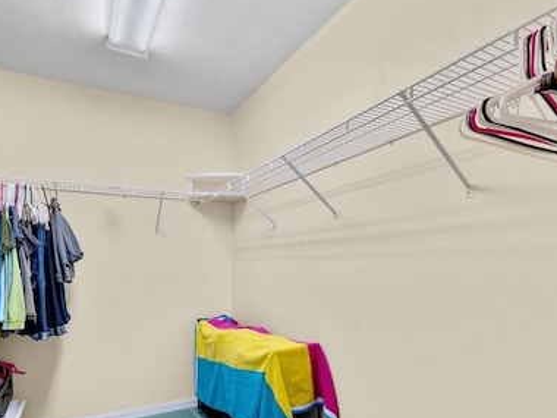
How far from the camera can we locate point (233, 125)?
368 centimetres

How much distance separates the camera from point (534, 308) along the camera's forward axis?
1.21m

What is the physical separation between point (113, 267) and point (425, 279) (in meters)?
2.43

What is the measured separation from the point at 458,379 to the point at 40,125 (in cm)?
315

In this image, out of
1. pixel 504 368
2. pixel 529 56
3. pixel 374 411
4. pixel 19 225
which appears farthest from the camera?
pixel 19 225

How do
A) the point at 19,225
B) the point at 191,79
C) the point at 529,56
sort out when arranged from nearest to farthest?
the point at 529,56, the point at 19,225, the point at 191,79

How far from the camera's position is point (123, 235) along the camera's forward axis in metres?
3.18

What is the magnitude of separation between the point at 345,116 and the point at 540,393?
1534 millimetres

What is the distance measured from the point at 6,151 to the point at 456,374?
3141 mm

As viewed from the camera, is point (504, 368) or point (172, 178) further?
point (172, 178)

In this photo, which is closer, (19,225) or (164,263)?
(19,225)

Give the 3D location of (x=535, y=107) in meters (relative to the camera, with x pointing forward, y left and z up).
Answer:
(1.26, -0.82, 0.32)

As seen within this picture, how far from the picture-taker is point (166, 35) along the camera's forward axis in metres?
2.54

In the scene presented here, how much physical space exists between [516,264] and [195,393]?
283 cm

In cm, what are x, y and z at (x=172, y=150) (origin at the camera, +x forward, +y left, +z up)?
(344, 89, 48)

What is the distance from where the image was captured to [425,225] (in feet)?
5.30

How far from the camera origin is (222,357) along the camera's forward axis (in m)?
2.52

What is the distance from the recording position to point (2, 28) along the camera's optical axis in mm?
2502

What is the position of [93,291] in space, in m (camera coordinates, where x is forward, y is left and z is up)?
(3.02, 1.40, -0.63)

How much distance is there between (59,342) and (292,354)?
1.88m

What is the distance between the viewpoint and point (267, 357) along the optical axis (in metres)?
2.04

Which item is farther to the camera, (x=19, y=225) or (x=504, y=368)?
(x=19, y=225)

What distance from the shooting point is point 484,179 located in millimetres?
1401
